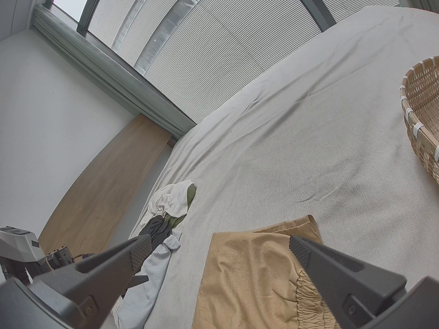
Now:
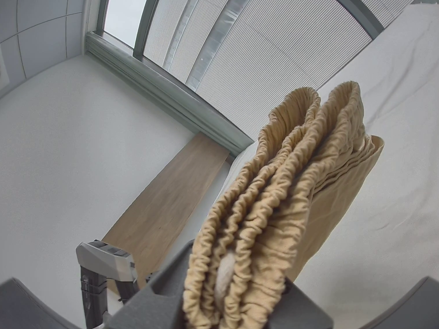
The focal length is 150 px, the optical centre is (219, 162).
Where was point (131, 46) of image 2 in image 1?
[76, 20]
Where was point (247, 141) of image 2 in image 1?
[190, 125]
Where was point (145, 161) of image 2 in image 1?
[81, 145]
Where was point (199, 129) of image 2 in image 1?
[139, 111]
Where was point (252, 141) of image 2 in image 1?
[194, 124]
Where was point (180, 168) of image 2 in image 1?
[118, 152]
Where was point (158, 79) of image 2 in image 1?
[100, 56]
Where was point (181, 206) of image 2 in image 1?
[119, 192]
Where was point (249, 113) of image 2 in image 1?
[192, 96]
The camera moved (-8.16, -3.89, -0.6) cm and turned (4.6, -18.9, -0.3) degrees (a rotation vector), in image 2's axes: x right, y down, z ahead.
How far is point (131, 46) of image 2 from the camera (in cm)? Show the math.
Same point in image 1: (76, 20)
Lens distortion: too large to triangulate
Depth ≈ 135.5 cm
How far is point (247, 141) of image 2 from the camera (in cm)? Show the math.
Same point in image 1: (190, 125)
Lens distortion: small
With the camera's turn undone = (190, 125) rotated by (-4.6, 18.9, 0.3) degrees = (240, 138)
Disparity in x = 240 − 247 = -7 px, too small to triangulate
Depth ≈ 143.2 cm
